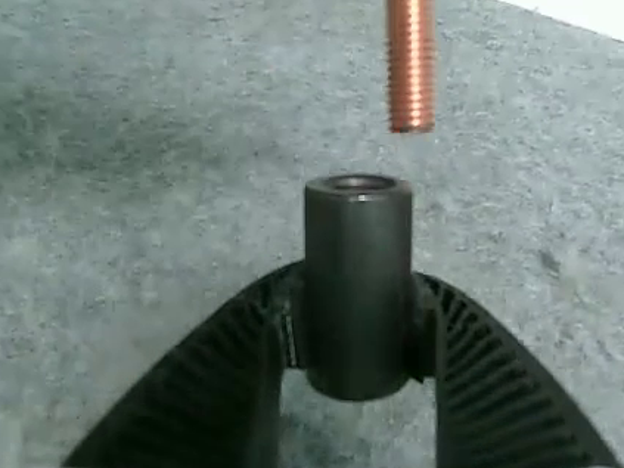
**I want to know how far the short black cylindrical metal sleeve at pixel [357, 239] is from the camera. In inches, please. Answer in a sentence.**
From where the picture was taken, the short black cylindrical metal sleeve at pixel [357, 239] is about 4.4 inches away.

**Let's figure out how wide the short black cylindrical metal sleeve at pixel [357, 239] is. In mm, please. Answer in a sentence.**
A gripper closing on the short black cylindrical metal sleeve at pixel [357, 239] needs an opening of about 19 millimeters.

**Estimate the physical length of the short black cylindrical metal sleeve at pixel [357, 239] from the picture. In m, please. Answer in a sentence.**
The object referred to as the short black cylindrical metal sleeve at pixel [357, 239] is roughly 0.039 meters long.

